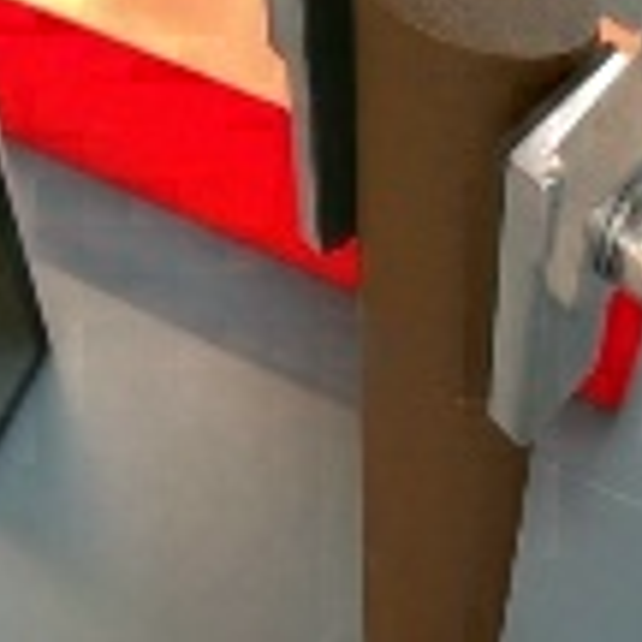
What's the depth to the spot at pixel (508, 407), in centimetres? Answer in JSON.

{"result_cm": 13.8}

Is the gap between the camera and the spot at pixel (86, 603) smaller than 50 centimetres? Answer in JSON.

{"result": true}

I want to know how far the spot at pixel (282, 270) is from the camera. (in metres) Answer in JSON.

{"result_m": 0.314}

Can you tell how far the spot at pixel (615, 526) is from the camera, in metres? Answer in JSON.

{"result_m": 0.264}

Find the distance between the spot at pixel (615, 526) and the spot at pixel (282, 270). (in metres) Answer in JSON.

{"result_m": 0.125}

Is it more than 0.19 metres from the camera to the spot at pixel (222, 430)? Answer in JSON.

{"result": true}

